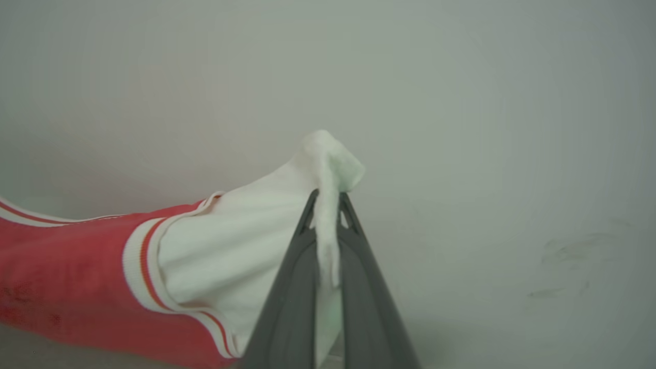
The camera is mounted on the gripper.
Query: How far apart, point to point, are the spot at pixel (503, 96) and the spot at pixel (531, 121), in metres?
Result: approx. 0.041 metres
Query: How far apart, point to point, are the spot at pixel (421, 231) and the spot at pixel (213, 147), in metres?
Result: approx. 0.257 metres
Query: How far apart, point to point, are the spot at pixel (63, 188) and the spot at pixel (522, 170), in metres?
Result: approx. 0.528 metres
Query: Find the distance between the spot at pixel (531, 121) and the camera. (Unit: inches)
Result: approx. 9.1 inches
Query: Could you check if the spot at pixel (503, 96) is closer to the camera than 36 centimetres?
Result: yes
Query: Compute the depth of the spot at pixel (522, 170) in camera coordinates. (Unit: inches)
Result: approx. 10.2 inches
